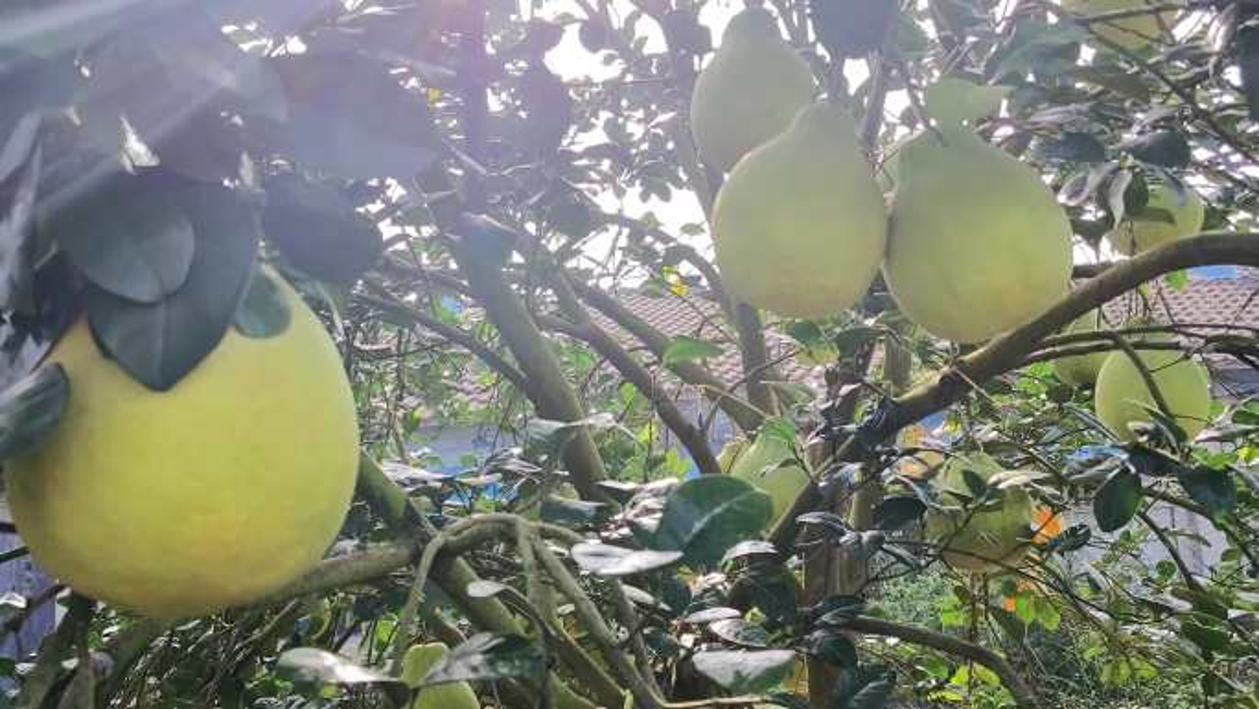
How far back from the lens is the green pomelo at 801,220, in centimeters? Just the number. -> 118.8
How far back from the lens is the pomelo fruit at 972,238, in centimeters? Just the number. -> 117.8
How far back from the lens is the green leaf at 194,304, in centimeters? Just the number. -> 82.2
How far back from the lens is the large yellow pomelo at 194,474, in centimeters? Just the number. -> 85.4
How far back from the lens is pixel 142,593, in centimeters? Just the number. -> 88.4
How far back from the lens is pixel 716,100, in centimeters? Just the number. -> 140.8
